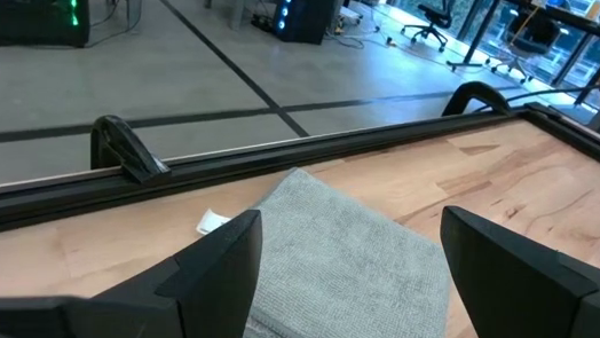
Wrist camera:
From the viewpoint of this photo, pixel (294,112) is 223.6 cm away.
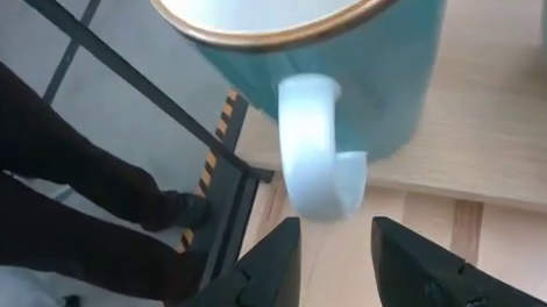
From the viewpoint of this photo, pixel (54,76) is 162.1 cm away.
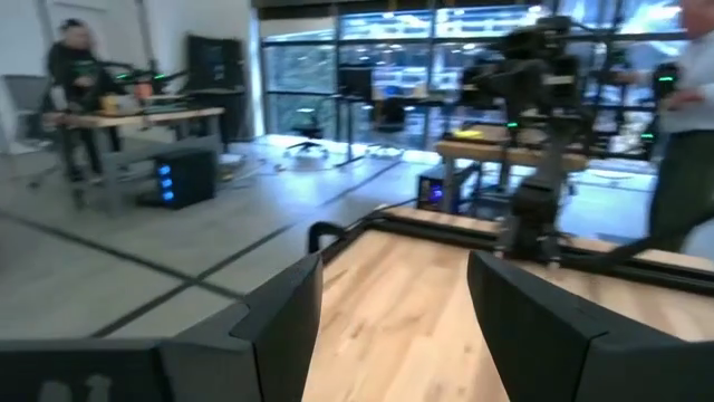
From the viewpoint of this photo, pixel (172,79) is 356.1 cm away.
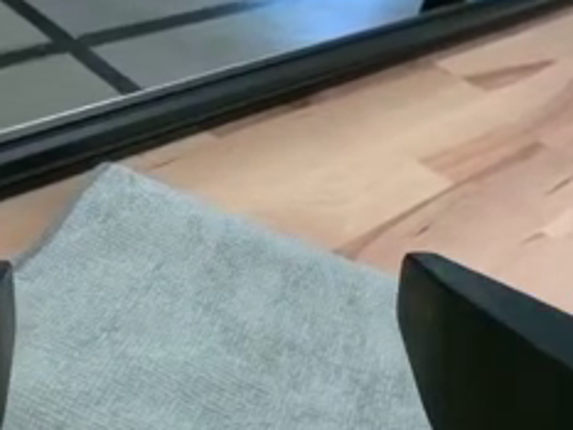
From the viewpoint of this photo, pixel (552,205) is 43.6 cm away.
